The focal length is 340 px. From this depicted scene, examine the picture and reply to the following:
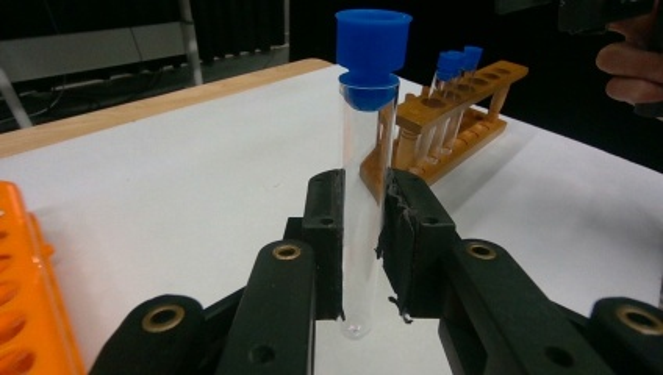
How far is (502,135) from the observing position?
0.446m

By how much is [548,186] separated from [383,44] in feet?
1.225

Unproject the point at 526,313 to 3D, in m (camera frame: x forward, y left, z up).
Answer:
(0.055, -0.032, -0.020)

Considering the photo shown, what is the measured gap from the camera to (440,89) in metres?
0.295

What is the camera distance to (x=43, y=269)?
0.183m

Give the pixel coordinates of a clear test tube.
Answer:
[363, 194]

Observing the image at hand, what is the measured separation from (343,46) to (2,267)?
8.64 inches

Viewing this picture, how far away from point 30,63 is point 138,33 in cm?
42.5

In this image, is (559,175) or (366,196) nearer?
(366,196)

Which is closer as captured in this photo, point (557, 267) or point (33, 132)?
point (557, 267)

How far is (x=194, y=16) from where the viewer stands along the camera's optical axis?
6.756ft

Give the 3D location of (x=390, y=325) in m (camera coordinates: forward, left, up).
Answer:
(0.221, -0.038, -0.090)

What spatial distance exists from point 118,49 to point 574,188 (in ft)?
5.863

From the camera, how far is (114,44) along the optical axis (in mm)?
1494

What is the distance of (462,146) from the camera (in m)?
0.388

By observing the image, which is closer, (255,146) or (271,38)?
(255,146)

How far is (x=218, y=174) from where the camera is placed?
0.333 m

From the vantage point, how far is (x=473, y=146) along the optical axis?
39.2cm
